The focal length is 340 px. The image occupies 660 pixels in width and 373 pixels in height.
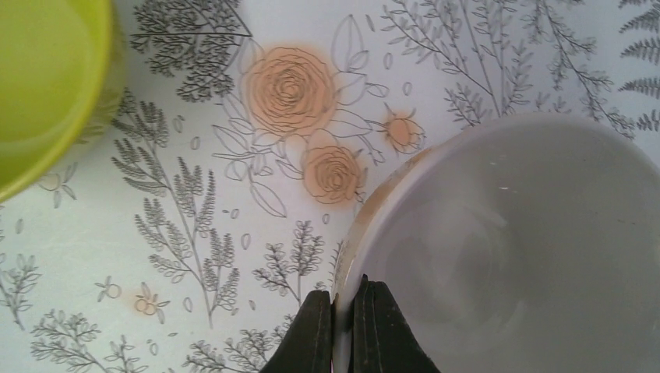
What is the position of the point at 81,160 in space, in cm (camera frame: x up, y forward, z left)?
(1.0, 13.6, 10.1)

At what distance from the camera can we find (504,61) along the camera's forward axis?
0.165 meters

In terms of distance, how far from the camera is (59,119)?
0.128 meters

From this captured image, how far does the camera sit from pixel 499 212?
141 millimetres

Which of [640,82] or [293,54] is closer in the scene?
[293,54]

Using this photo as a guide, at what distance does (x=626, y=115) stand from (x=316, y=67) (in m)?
0.170

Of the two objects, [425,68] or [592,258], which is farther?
[425,68]

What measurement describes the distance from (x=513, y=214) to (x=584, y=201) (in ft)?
0.090

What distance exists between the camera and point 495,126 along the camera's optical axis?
0.089 m

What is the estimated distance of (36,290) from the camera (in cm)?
13.5

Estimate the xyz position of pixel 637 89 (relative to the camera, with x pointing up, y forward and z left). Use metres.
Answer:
(0.053, 0.179, -0.167)

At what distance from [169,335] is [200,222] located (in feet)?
0.168

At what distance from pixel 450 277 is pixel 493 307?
0.97 inches

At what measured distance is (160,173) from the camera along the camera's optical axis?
0.462 ft

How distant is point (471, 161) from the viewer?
0.119 m

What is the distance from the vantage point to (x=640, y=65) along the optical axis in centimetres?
17.9

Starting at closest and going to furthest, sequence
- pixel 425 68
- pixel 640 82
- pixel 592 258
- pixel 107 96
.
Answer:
pixel 107 96
pixel 592 258
pixel 425 68
pixel 640 82

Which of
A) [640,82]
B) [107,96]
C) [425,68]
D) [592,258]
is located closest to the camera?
[107,96]

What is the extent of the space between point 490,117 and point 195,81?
0.457 ft

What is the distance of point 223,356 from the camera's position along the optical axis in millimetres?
148

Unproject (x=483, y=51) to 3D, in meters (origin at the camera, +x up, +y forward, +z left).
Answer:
(0.066, 0.163, -0.075)

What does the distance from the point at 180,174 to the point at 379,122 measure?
0.091m
